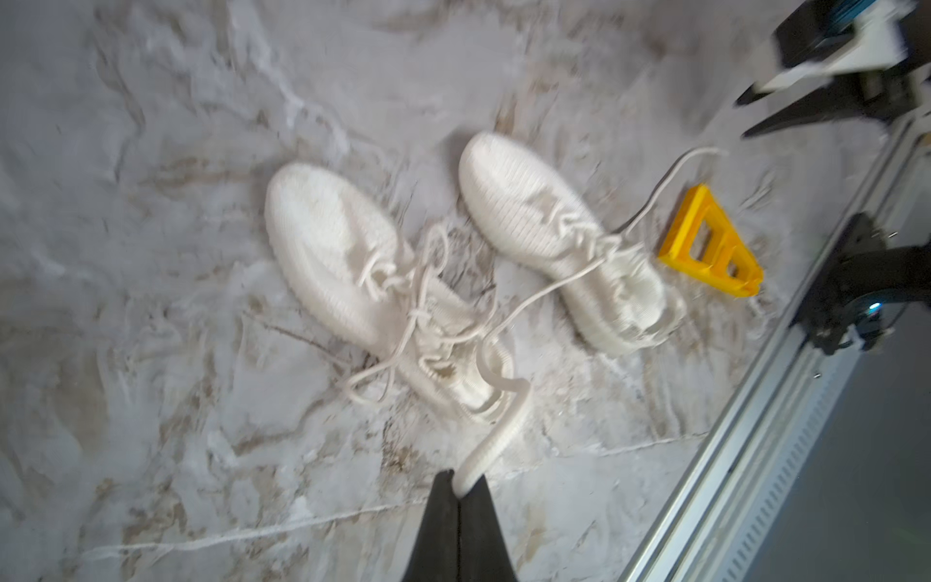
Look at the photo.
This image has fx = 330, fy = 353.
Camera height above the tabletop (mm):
291
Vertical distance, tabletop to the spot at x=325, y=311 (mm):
23
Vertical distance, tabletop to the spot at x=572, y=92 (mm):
0
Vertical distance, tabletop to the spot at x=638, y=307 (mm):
58
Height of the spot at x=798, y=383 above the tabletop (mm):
0
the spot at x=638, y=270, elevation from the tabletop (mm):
70
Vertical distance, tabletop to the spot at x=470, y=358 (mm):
64
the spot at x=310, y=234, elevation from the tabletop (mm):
32
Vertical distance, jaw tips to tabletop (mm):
195
